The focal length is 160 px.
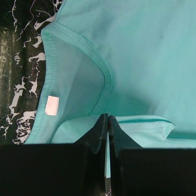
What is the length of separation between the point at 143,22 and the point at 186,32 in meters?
0.081

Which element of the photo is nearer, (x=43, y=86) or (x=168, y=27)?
(x=43, y=86)

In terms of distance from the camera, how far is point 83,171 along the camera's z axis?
0.036m

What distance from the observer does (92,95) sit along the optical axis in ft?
0.762

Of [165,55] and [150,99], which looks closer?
[165,55]

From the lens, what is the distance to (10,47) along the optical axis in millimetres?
185

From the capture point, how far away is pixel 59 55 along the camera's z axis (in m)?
0.203

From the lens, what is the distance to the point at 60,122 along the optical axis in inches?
9.15

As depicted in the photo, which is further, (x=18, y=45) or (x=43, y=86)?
(x=43, y=86)

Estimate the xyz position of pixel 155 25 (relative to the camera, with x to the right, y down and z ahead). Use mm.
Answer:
(84, -106, 224)

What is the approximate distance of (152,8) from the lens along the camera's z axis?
21.5cm

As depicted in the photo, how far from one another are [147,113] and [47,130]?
0.541 ft

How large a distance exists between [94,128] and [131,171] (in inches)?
3.10

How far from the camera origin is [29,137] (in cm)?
22.9

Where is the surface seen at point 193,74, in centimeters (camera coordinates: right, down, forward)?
(17.5, -4.2, 27.7)

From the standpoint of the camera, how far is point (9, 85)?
199 millimetres

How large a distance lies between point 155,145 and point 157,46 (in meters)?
0.159
